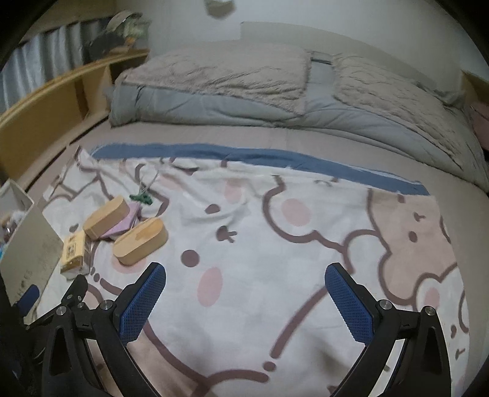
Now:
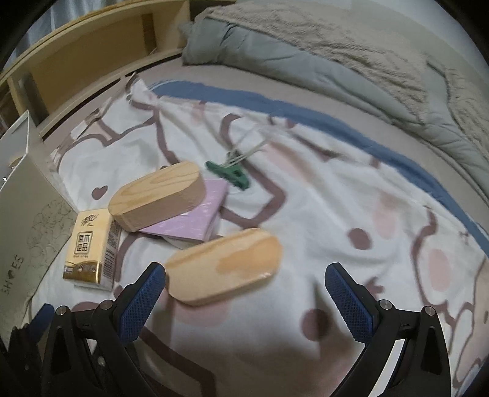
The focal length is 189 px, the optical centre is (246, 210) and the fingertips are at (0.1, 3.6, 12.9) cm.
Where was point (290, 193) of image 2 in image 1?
[170, 198]
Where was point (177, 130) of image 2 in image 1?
[112, 181]
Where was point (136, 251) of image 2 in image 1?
[100, 249]
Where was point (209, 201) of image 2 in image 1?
[131, 213]
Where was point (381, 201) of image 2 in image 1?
[228, 184]
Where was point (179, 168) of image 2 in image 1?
[114, 200]
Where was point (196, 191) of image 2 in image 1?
[124, 208]
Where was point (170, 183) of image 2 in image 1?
[112, 207]
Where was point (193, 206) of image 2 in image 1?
[124, 217]
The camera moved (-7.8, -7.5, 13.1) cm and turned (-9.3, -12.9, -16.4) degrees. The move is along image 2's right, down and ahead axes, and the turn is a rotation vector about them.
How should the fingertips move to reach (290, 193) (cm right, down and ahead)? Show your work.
In image 1: (170, 198)
Lens distortion: too large to triangulate
Depth by eye ≈ 16.9 cm
Right of the camera = (x - centre x) × depth / focal length = (290 - 246) × 16.9 / 189 = 3.9 cm
Down from the camera = (y - centre y) × depth / focal length = (193 - 210) × 16.9 / 189 = -1.5 cm
From the fingertips = (right, down, depth) - fingertips = (3.9, -1.5, 16.9) - (0.1, 3.6, 12.9) = (3.8, -5.1, 4.0) cm
Is that point where the fingertips would close? no
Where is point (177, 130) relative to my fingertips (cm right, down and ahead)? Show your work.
In image 1: (112, 181)
Lens distortion: too large to triangulate
Depth by eye ≈ 22.2 cm
Right of the camera ≈ -9.0 cm
Down from the camera ≈ -10.5 cm
From the fingertips = (right, down, depth) - fingertips = (-9.0, -10.5, 22.2) - (0.1, 3.6, 12.9) = (-9.1, -14.1, 9.3) cm
Is that point where the fingertips would close? no
